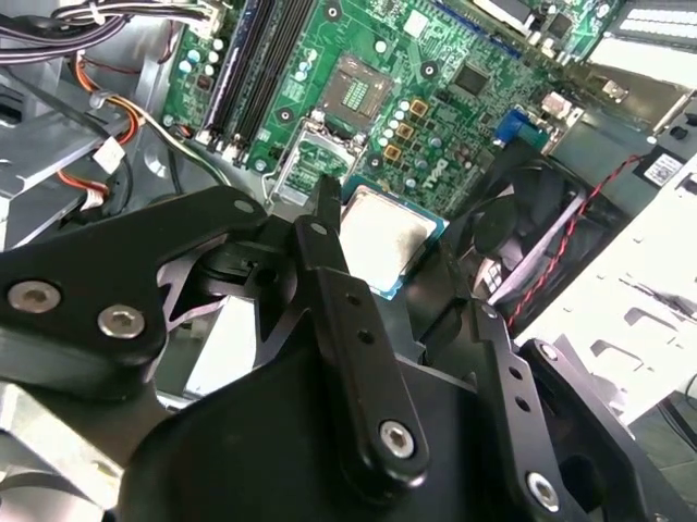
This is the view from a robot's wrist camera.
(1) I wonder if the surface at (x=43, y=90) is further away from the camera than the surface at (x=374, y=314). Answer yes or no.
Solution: yes
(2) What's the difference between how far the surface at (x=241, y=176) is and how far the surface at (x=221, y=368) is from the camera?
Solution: 9.8 centimetres
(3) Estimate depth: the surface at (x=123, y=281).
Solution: 7.3 centimetres
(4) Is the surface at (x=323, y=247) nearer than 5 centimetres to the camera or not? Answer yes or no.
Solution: no
